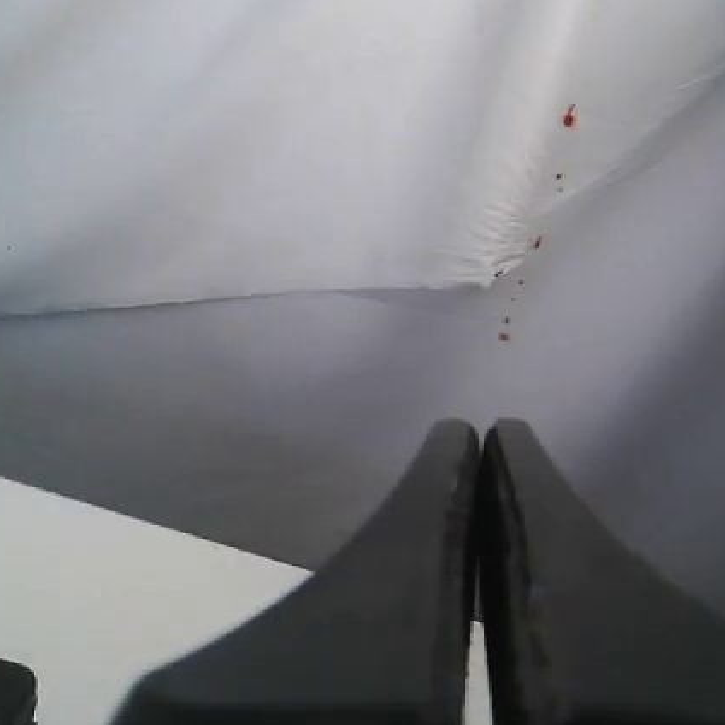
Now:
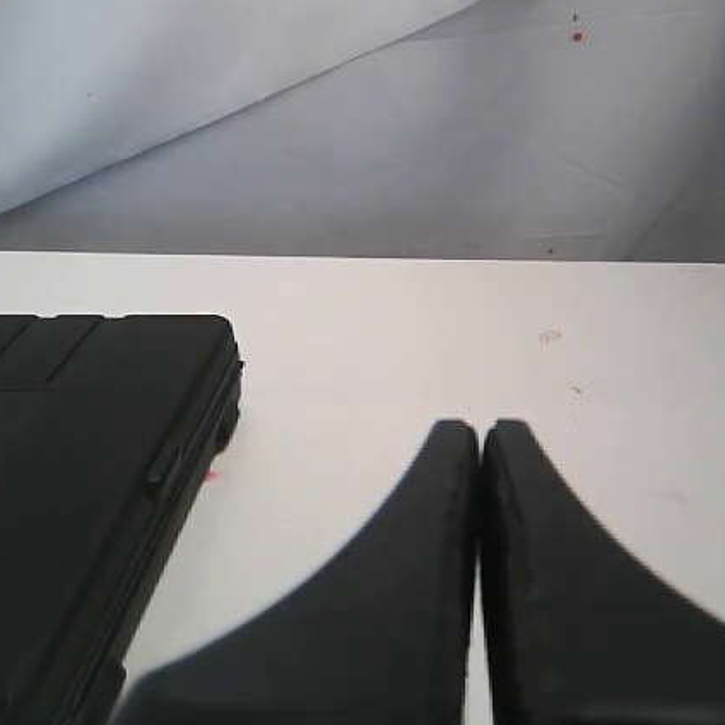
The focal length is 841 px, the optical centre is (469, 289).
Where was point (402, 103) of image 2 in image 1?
[320, 345]
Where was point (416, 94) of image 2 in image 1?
[336, 341]
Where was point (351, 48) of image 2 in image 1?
[287, 285]
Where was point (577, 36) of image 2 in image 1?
[503, 337]
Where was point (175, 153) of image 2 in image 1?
[77, 323]
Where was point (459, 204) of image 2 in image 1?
[346, 449]
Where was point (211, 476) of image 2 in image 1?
out of view
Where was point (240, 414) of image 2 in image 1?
out of view
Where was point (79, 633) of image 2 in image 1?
out of view
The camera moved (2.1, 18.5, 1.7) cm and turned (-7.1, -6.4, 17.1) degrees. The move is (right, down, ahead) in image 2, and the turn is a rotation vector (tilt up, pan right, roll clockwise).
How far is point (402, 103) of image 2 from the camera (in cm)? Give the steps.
Match in image 1: (320, 345)
Lens distortion: small
Corrected for the turn = (320, 345) rotated by (7.1, 6.4, -17.1) degrees = (422, 269)
Disparity in y = 269 - 103 = 166 px
Pixels from centre = 269 - 289 = -20 px
Depth = (focal length * move down - pixels from centre * move ahead) / disparity = (841 * 18.5 - (-20) * 1.7) / 166 = (15558.5 - (-34)) / 166 = 15592.5 / 166 = 93.9 cm
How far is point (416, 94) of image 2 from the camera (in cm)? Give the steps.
Match in image 1: (336, 341)
Lens distortion: small
Corrected for the turn = (336, 341) rotated by (7.1, 6.4, -17.1) degrees = (435, 261)
Disparity in y = 261 - 94 = 167 px
Pixels from centre = 261 - 289 = -28 px
Depth = (focal length * move down - pixels from centre * move ahead) / disparity = (841 * 18.5 - (-28) * 1.7) / 167 = (15558.5 - (-47.6)) / 167 = 15606.1 / 167 = 93.4 cm
